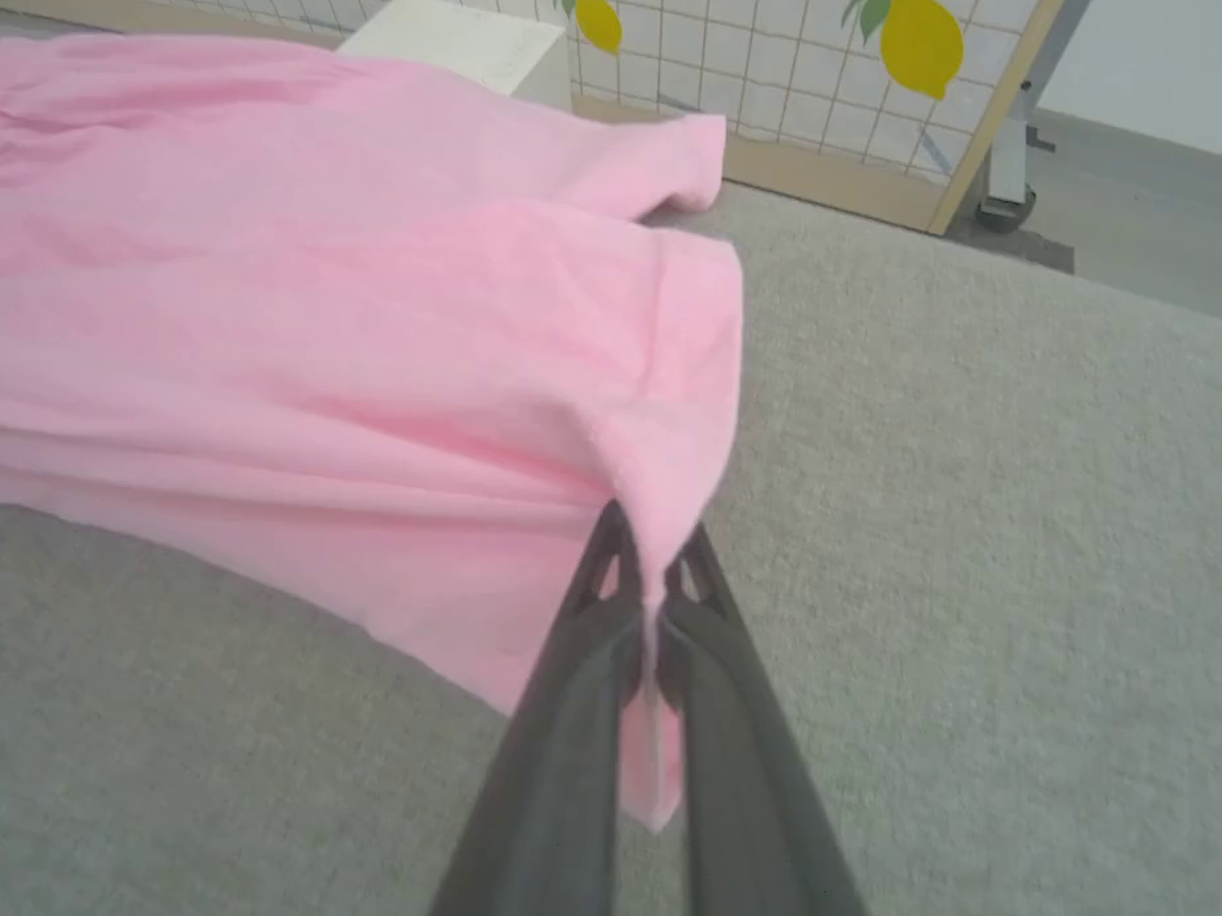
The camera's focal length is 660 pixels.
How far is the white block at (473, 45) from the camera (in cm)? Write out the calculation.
Actual size ≈ 23.6 cm
Edge pixels: (371, 20), (568, 69)
Size in pixels = sqrt((568 - 371)^2 + (69 - 20)^2) = 203 px
Distance = focal length * actual size / size in pixels = 660 * 23.6 / 203 = 76.7 cm
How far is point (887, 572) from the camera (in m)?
0.180
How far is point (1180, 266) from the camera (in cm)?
75.0
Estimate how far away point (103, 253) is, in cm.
20.8
